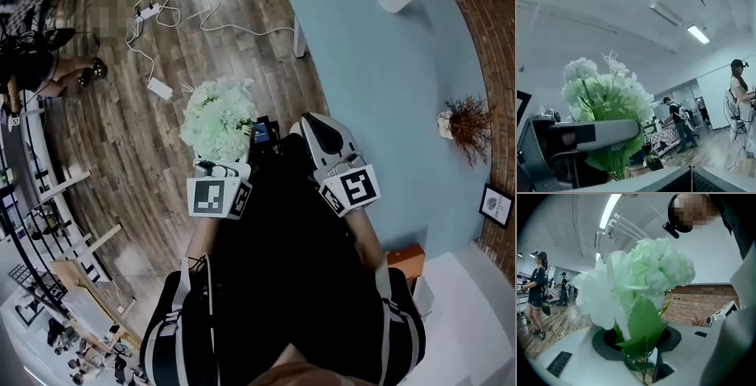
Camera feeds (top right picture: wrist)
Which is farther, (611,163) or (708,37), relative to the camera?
(708,37)

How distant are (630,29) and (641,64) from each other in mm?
2204

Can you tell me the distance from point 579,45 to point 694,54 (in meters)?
3.391

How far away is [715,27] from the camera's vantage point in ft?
10.525

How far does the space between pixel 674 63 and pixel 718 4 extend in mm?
2650

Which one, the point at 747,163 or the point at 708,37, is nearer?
the point at 747,163

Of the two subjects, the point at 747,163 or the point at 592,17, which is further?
the point at 592,17

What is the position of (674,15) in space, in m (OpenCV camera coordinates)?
(0.572, -1.426, 2.239)

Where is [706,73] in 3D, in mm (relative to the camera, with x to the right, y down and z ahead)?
(2160, -753, 4059)

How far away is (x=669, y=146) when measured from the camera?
12.166 ft

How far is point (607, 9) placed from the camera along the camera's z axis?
2.699m

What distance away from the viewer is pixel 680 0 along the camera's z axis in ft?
7.689

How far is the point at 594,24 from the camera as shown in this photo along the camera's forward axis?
121.55 inches

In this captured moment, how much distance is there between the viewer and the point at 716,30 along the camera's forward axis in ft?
10.886

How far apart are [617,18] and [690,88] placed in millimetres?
3176

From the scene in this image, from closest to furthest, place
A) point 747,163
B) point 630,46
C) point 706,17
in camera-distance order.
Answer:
point 747,163 → point 706,17 → point 630,46

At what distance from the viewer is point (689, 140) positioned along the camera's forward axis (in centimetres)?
359.9

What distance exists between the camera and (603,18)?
9.678 ft

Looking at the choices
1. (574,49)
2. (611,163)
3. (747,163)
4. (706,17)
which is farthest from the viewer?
(574,49)

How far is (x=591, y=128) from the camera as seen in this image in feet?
0.533

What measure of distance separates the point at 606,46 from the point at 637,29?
1003 mm

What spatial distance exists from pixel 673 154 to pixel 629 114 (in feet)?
12.809

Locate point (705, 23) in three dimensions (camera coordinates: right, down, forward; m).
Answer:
(1.608, -1.889, 3.050)
